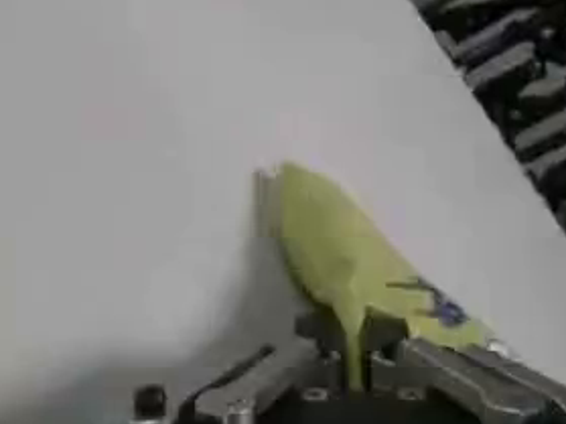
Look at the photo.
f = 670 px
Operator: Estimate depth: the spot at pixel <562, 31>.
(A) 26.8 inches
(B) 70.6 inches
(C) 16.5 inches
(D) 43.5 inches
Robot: (D) 43.5 inches
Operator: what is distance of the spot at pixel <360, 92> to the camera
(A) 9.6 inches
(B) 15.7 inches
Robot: (B) 15.7 inches
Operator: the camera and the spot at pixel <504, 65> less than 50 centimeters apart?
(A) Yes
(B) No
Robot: (B) No
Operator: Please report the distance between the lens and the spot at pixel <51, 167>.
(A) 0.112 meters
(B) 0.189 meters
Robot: (B) 0.189 meters
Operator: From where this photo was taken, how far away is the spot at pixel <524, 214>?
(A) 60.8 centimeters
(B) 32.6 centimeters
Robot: (A) 60.8 centimeters
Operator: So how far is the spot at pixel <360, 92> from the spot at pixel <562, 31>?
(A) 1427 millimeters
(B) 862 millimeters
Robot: (B) 862 millimeters
